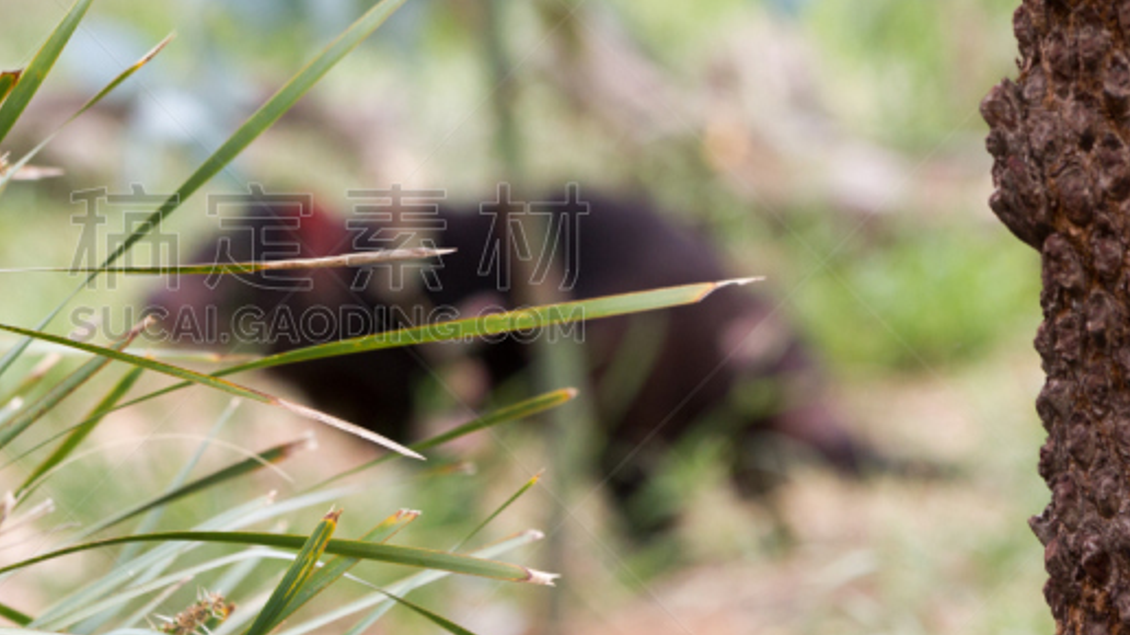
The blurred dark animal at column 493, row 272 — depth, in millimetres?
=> About 1635 mm.
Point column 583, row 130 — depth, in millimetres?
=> About 2072 mm.
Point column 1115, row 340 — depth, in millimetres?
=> About 671 mm.
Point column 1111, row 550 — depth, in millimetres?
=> About 675 mm.
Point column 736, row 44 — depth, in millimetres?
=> About 2170 mm.
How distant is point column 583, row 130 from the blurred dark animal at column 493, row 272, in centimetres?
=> About 49 cm.
